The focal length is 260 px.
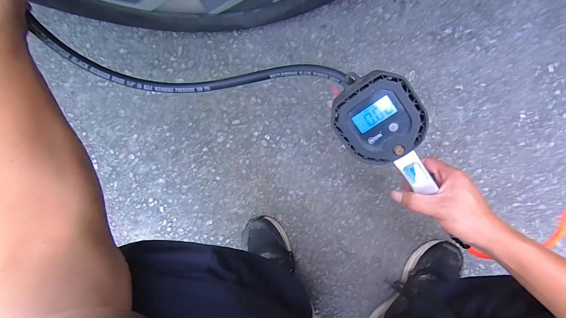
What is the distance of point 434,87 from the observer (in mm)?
559

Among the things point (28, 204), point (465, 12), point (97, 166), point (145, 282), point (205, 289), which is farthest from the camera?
point (97, 166)

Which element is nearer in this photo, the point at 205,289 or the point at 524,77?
the point at 205,289

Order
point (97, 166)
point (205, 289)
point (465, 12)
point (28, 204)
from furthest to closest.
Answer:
point (97, 166) → point (465, 12) → point (205, 289) → point (28, 204)

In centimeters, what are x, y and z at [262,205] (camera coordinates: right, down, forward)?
(-4.7, 10.7, 60.2)

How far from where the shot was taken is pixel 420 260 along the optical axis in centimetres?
56.7

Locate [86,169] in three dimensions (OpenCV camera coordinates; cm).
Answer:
(-18.9, 1.1, 25.2)

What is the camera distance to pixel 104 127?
615mm

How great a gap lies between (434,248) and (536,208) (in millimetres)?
241

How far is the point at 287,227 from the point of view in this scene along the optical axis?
0.609 metres

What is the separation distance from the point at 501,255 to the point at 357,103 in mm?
228

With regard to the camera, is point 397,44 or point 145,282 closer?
point 145,282

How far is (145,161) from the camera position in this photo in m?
0.620

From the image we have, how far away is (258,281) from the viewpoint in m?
0.396

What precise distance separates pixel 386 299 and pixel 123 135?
0.723 m

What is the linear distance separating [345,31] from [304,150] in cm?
27.2

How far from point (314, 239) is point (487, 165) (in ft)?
1.354

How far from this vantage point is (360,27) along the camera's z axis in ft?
1.848

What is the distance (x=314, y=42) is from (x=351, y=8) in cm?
10.3

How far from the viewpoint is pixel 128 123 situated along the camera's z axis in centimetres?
61.4

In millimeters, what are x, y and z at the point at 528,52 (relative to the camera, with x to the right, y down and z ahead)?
(513, -223, 547)

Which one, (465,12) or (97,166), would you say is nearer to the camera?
(465,12)

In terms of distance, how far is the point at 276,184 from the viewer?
601 mm
